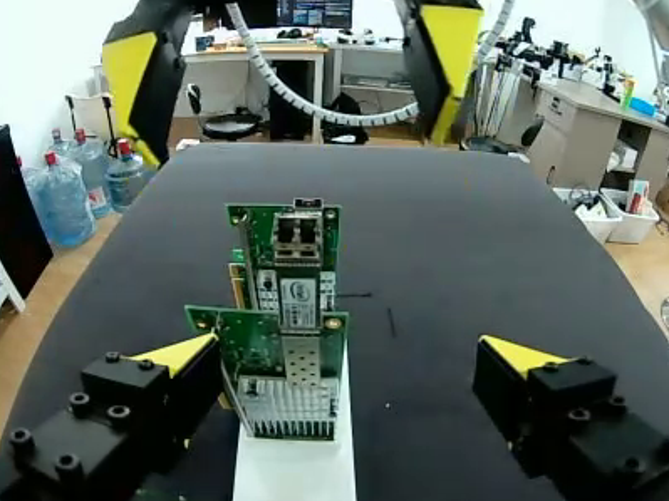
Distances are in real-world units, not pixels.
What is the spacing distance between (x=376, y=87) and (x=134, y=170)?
181.6 cm

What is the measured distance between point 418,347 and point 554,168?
1.85 metres

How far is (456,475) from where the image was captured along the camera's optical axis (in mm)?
207

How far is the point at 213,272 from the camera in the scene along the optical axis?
14.37 inches

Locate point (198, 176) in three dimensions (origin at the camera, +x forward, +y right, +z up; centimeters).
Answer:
(52.9, -21.9, 11.4)

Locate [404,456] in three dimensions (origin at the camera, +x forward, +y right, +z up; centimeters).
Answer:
(22.1, 4.9, -15.1)

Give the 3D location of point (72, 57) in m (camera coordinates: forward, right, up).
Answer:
(1.650, -1.830, 1.248)

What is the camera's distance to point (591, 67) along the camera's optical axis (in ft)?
6.54

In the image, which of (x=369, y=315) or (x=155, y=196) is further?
(x=155, y=196)

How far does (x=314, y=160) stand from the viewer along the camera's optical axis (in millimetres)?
584

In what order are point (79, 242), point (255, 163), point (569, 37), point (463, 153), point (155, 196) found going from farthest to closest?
point (569, 37), point (79, 242), point (463, 153), point (255, 163), point (155, 196)

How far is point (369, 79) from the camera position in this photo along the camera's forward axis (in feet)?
8.17

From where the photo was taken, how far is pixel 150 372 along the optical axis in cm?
7.0

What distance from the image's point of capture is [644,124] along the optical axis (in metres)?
1.48

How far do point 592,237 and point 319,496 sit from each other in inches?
19.76

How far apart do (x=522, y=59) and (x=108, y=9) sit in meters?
3.03

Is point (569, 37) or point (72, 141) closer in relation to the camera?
point (72, 141)

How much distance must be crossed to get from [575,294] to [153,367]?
0.43 metres

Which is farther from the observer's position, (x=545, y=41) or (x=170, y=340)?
(x=545, y=41)

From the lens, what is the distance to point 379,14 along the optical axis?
7.458 feet

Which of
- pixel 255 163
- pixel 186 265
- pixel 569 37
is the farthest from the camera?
pixel 569 37

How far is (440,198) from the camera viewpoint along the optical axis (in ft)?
1.64

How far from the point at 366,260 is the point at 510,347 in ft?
0.98
